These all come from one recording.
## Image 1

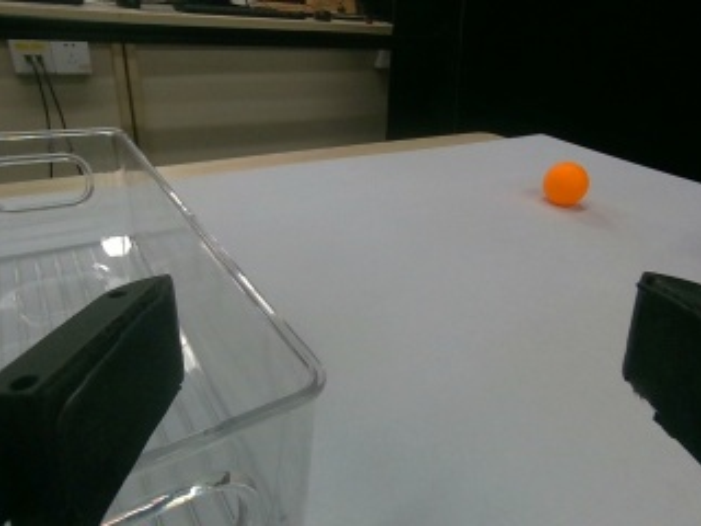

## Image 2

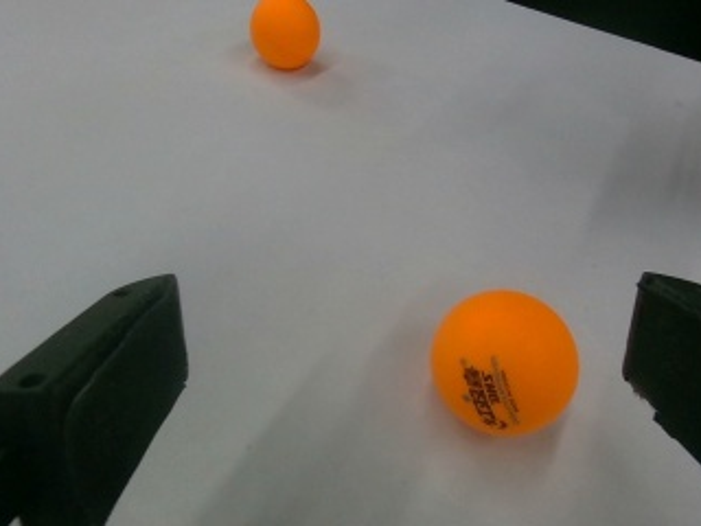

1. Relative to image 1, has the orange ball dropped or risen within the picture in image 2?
Dropped.
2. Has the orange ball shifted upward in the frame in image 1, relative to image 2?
Yes.
